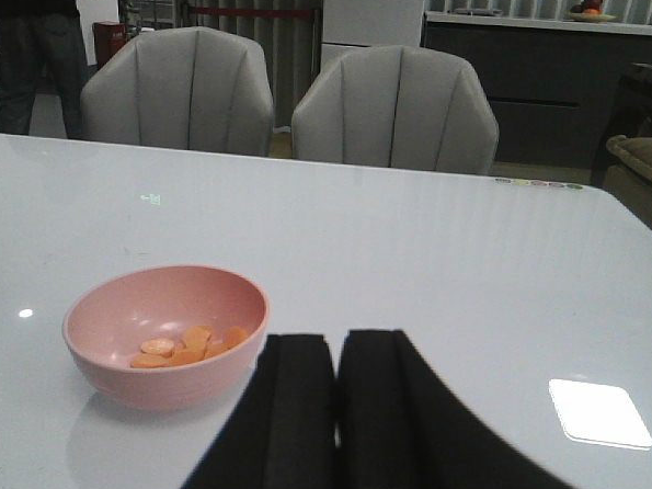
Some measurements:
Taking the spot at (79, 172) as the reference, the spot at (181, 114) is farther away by 564mm.
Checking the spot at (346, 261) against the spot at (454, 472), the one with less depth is the spot at (454, 472).
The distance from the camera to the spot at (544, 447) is 356mm.
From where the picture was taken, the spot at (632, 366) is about 438mm away.
